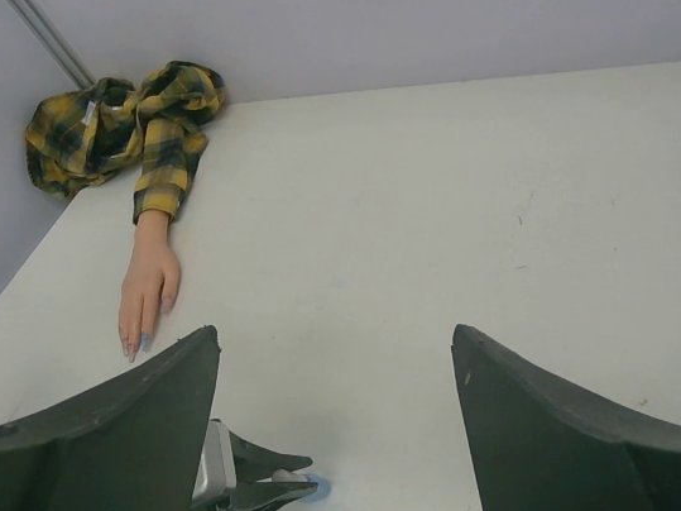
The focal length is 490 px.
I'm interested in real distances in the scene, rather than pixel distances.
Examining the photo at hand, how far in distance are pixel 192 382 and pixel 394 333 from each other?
42.3 cm

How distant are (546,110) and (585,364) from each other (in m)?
0.380

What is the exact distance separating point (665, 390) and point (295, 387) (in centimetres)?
34.7

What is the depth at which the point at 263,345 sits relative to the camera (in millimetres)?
577

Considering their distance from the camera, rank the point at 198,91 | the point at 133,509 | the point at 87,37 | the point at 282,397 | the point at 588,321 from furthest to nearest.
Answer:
the point at 87,37
the point at 198,91
the point at 282,397
the point at 588,321
the point at 133,509

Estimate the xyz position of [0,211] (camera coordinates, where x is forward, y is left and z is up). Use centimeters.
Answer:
(88.7, 61.6, 7.9)

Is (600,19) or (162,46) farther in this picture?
(162,46)

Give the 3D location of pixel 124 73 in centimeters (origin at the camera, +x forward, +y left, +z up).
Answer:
(98.4, 42.8, 35.8)

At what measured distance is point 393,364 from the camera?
50.7cm

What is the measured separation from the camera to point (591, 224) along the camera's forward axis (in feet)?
1.766

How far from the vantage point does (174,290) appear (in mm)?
670

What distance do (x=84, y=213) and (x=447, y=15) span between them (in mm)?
699

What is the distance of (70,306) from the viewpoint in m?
0.742

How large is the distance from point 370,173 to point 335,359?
293 millimetres

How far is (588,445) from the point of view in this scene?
6.9cm

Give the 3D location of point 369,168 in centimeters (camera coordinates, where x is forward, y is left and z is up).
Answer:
(71.6, -4.2, 12.4)

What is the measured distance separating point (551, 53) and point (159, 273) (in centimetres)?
63.1

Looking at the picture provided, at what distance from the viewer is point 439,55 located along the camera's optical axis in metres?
0.758

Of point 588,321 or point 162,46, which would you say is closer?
point 588,321

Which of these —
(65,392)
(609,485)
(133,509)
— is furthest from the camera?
(65,392)

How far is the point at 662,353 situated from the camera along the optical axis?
0.430 m

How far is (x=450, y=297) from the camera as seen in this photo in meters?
0.537

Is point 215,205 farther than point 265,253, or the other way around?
point 215,205
